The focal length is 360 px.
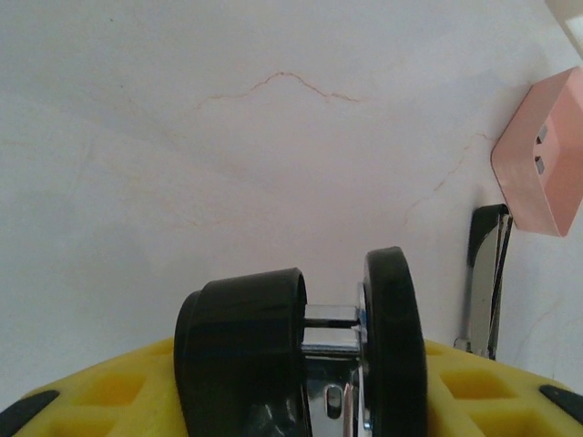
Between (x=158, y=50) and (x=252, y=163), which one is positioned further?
(x=252, y=163)

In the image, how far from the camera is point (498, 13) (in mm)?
389

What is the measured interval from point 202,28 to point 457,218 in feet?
0.916

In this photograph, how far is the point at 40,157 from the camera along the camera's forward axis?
0.511 feet

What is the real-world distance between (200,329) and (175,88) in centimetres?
15.6

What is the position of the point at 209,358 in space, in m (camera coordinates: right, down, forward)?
(-0.016, 0.027, 0.068)

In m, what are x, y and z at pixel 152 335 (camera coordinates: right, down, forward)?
(-0.072, 0.061, 0.184)

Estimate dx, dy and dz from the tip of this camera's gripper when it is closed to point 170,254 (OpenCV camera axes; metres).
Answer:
(-0.066, -0.016, 0.096)

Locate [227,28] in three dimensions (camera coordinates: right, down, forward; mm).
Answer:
(-38, -110, 206)

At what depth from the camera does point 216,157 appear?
0.203 meters

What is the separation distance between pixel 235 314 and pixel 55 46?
0.525ft

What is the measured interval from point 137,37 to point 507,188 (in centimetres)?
38.1

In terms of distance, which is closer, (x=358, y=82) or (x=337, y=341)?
(x=337, y=341)

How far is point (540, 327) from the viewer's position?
0.462m

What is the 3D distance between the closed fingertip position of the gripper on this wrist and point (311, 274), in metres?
0.151

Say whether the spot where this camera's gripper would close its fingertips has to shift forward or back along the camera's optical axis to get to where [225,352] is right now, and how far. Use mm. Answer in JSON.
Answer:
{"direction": "back", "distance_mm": 26}

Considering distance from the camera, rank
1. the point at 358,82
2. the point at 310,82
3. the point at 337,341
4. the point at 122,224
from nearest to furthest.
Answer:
1. the point at 337,341
2. the point at 122,224
3. the point at 310,82
4. the point at 358,82

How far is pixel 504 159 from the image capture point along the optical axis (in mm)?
369

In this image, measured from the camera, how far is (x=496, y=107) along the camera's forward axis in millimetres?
390

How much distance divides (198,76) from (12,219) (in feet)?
0.371

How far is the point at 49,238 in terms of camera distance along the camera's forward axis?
0.158 m

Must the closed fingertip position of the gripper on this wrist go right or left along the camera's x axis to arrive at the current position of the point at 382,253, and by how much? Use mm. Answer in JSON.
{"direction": "right", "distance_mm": 17}

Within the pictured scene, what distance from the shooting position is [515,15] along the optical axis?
1.352 feet

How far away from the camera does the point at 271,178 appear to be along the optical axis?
0.737 ft

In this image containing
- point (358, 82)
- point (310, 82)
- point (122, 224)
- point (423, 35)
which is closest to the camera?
point (122, 224)

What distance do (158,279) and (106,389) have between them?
12.1cm

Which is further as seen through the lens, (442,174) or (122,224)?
(442,174)
